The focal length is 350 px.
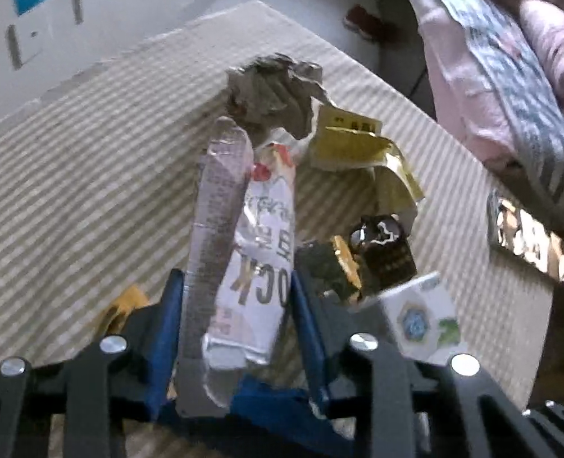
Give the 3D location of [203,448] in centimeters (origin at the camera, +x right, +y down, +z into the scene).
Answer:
(-4.2, 13.3, 17.3)

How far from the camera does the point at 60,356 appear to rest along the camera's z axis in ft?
0.550

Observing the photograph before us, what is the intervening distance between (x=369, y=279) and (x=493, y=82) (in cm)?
44.2

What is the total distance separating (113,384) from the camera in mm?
69

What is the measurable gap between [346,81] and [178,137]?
214 mm

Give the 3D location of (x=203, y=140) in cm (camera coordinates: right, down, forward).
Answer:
(-6.4, -7.3, 27.2)

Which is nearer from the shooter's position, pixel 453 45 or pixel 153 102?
pixel 153 102

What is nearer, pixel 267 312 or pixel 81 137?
pixel 267 312

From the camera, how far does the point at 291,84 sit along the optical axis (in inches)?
9.95

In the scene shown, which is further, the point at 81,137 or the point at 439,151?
the point at 439,151

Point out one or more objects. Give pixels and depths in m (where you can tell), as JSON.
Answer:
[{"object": "yellow wrapper", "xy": [360, 152], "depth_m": 0.270}, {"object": "striped bench", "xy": [18, 187], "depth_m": 0.202}, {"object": "flattened white snack wrapper", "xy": [242, 254], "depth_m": 0.109}, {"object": "crumpled grey paper ball", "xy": [276, 97], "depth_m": 0.249}, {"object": "small gold wrapper", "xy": [124, 305]}, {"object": "dark glossy wrapper", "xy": [377, 254], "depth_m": 0.238}]

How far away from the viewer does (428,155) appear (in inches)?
13.90

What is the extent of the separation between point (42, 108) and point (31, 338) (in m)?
0.199

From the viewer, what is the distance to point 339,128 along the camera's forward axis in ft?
0.880

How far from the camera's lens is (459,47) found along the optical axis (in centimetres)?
56.4

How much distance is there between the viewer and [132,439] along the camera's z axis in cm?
16.2

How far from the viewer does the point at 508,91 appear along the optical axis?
0.432 metres

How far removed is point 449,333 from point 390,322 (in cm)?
4.3
